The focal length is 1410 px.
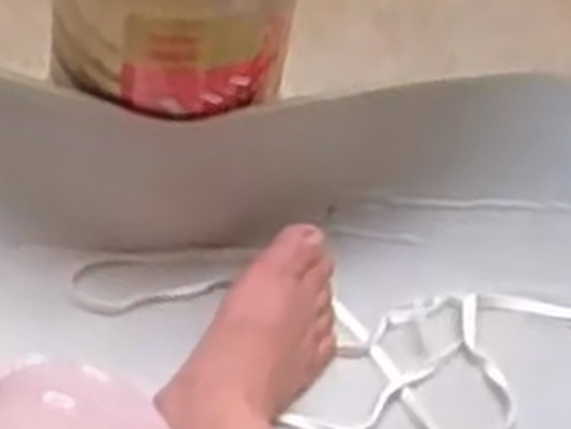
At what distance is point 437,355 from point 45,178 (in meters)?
0.275

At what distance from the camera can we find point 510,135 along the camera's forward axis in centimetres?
94.5

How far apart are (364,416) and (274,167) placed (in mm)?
168

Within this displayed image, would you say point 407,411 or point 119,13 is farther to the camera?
point 407,411

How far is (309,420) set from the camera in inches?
34.28

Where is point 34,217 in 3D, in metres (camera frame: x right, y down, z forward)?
(-0.163, 0.002, 0.907)

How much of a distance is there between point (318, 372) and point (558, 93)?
24.3cm

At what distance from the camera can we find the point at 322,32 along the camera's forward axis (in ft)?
3.489

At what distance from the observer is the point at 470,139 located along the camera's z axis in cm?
94.0

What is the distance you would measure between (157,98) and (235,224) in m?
0.141

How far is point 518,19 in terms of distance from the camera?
3.622 ft

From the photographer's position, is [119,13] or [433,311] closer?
[119,13]

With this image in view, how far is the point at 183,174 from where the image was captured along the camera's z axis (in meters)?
0.904

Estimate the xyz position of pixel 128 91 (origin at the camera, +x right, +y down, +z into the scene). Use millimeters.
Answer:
(-90, -71, 806)

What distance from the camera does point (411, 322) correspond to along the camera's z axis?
36.28 inches

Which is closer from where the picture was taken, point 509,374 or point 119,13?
point 119,13

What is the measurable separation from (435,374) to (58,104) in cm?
29.5

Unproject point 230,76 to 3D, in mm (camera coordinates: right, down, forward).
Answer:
(-32, -79, 812)

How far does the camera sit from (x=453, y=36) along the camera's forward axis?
108.2cm

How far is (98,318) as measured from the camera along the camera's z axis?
897 millimetres

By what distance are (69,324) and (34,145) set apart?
0.118 m
